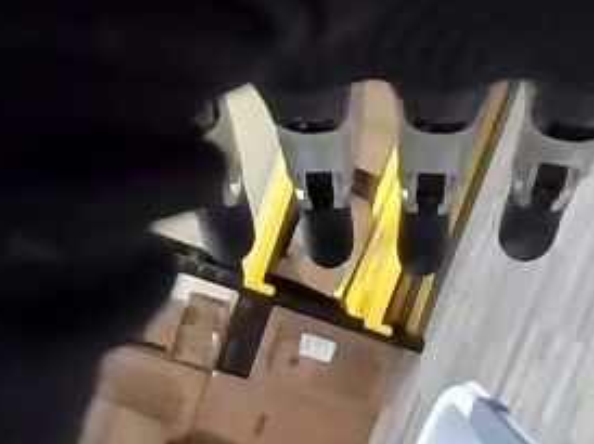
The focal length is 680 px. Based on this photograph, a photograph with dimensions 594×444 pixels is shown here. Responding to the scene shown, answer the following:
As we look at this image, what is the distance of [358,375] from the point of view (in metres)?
1.997

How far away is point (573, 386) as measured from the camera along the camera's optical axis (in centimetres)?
115.2

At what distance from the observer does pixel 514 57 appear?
0.102 metres

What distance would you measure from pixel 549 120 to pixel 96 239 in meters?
0.098

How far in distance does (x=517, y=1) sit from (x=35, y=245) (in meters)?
0.065

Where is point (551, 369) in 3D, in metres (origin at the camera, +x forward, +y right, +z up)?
(1.238, 0.481, -0.277)

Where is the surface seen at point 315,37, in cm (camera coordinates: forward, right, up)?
(8.6, 0.2, 2.1)

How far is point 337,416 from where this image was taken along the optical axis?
1.997m

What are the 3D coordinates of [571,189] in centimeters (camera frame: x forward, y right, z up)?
(16.5, 6.6, 0.8)

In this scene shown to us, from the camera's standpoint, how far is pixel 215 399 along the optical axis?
1962 mm

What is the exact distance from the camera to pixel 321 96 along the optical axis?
0.437ft

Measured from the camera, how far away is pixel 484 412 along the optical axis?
52.5 centimetres

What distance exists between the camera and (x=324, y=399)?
1990mm

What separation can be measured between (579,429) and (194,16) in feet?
3.873

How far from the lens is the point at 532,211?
0.574 feet
